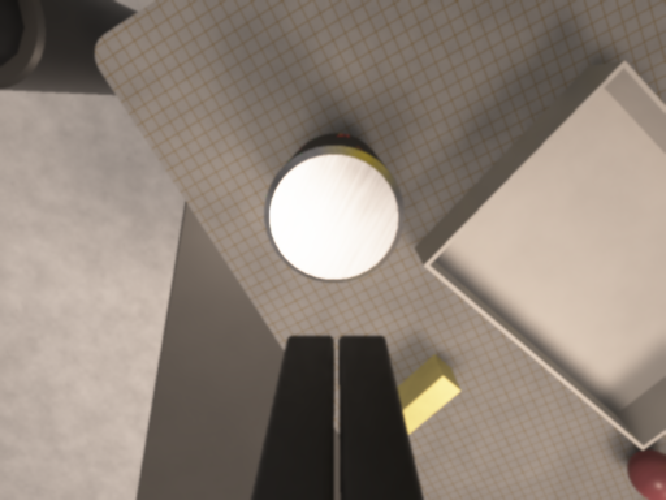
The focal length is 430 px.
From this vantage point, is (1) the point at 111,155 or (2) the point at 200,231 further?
(1) the point at 111,155

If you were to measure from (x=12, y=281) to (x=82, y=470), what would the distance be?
61.1 cm

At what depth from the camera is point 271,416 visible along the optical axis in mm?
83

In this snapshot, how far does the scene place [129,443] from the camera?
124.3cm

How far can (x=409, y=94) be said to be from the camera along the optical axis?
1.001 feet

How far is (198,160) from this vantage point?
1.056 ft

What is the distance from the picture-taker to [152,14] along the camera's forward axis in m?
0.29

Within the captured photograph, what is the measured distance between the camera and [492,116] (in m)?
0.31

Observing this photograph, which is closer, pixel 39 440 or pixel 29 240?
pixel 29 240

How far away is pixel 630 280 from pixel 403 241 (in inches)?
7.30

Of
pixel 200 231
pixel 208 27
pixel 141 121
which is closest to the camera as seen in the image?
pixel 208 27

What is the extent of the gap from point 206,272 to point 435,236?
7.29 inches

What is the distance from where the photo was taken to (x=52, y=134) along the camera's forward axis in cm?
96.8

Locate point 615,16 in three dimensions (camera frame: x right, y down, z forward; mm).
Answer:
(190, -157, 288)

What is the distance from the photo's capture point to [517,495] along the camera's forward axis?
421 millimetres

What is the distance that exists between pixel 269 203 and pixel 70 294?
109.0 centimetres

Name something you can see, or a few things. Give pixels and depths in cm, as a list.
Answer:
- block (427, 391): 34.6 cm
- can (334, 210): 22.0 cm
- ball (648, 474): 37.2 cm
- tray (575, 246): 33.6 cm

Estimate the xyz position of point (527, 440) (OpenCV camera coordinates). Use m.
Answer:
(0.182, 0.178, 0.400)
